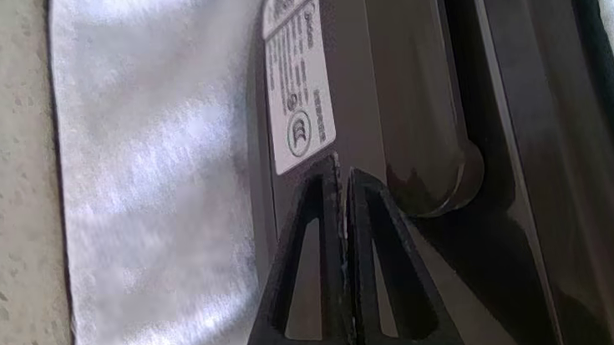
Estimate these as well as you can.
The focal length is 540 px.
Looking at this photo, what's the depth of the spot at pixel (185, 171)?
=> 9.2 in.
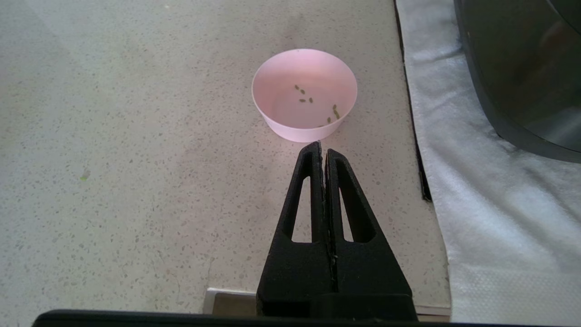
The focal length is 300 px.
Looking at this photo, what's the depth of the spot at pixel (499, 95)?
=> 10.4 in.
